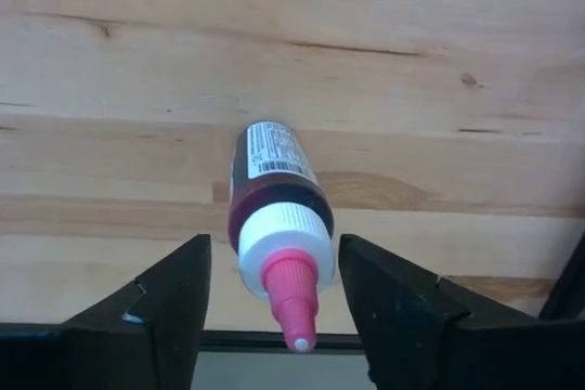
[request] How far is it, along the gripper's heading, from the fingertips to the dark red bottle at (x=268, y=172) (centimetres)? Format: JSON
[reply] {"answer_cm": 1.9}
